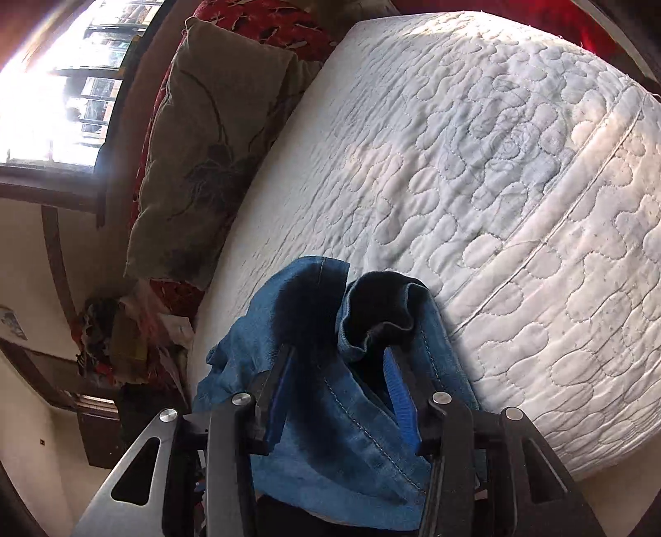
Looking through the camera, the spot at x=463, y=312 is about 11.9 cm away.
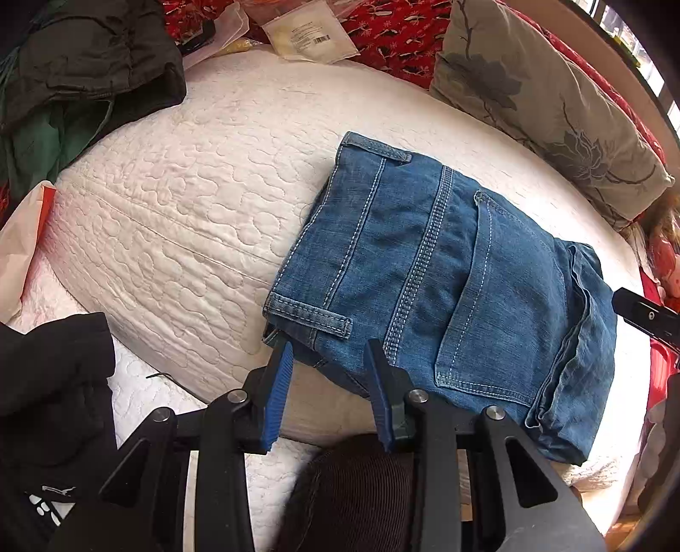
Looking through the camera, the spot at x=327, y=182 is about 19.9 cm away.
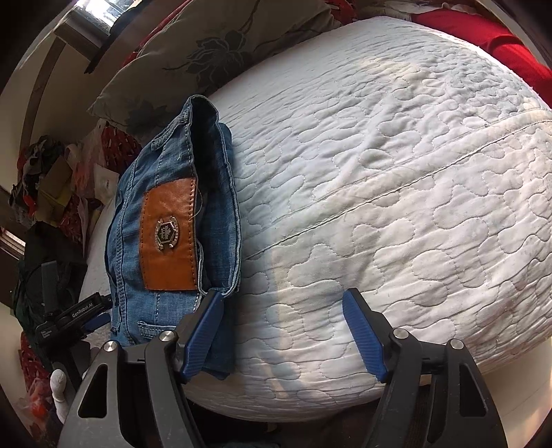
Looking through the camera, the spot at x=173, y=102 is about 41.4 cm away.
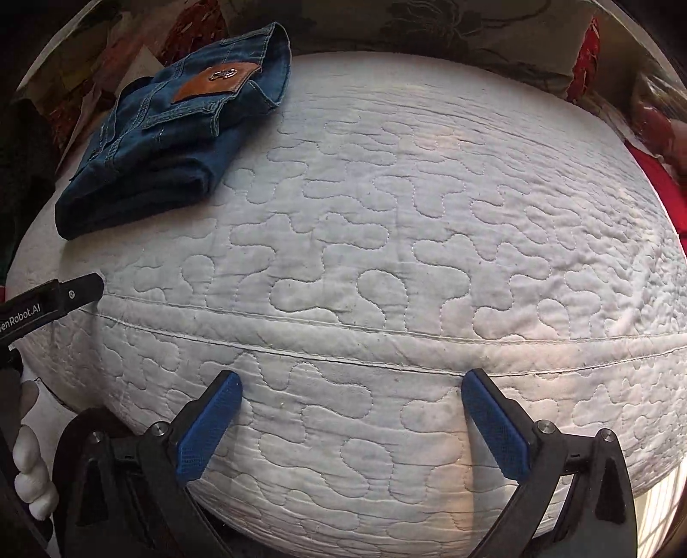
Looking through the camera, the spot at x=155, y=349 is about 11.4 cm away.
